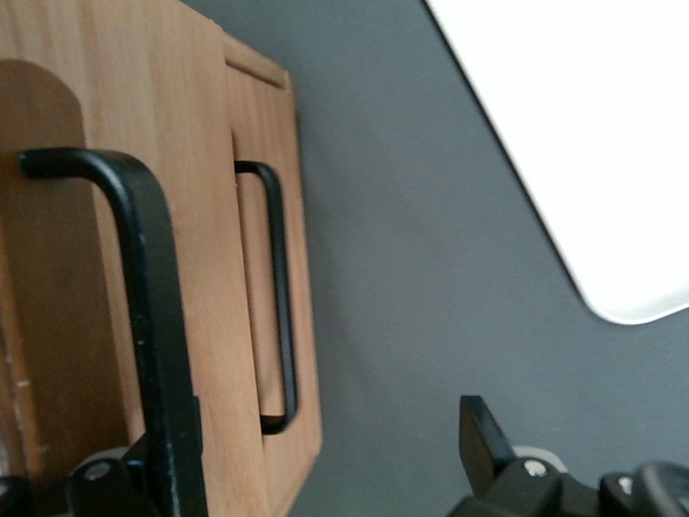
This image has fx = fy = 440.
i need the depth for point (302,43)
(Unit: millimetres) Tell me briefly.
From the viewpoint of this photo, point (302,43) is 370 mm away.
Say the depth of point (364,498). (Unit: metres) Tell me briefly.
In this image, the depth of point (364,498) is roughly 0.432 m.
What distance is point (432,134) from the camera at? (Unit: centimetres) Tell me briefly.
The range from the camera to point (432,134) is 35.5 cm.
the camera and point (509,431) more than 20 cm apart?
yes
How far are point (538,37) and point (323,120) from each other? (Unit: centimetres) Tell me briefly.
Measured in 3D, the distance from point (538,37) to point (323,120) is 17.9 cm.
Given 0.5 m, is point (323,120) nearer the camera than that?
yes
